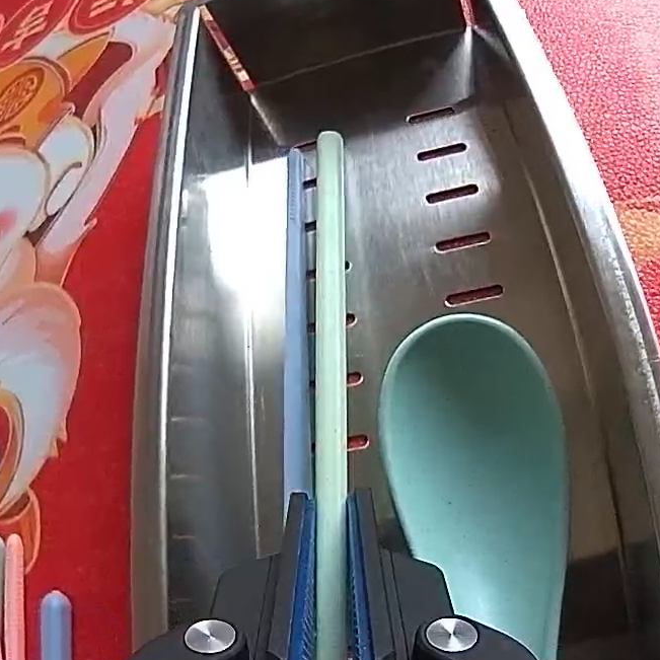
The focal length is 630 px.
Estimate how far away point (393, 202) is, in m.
0.166
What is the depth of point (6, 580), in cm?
15.6
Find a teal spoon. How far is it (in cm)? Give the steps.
Position in the image: (470, 422)
Opposite edges: (389, 490), (567, 490)
Span in pixels = 567 − 389 = 178 px
Physical span ≈ 3.4 cm
Distance = focal length × physical span ÷ span in pixels = 630 × 3.4 ÷ 178 = 12.0 cm
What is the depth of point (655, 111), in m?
0.151
